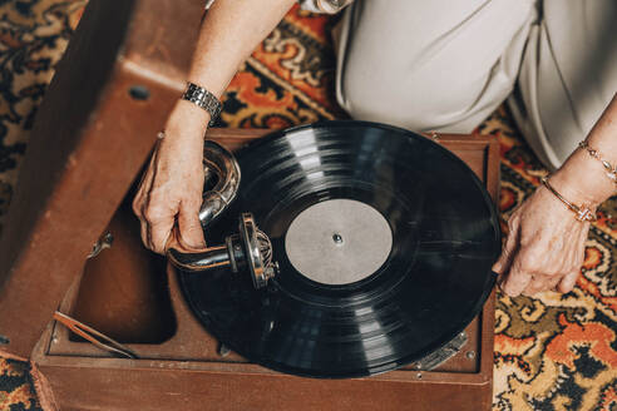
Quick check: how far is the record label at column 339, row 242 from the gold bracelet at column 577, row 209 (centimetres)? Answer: About 21.6cm apart.
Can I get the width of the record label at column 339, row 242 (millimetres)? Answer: Somewhere near 100mm.
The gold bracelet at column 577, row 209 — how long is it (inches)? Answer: I'd say 2.4in.
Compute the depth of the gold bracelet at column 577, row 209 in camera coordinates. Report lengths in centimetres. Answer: That's 78.2cm.
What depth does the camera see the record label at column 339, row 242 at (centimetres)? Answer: Depth: 81.9cm.
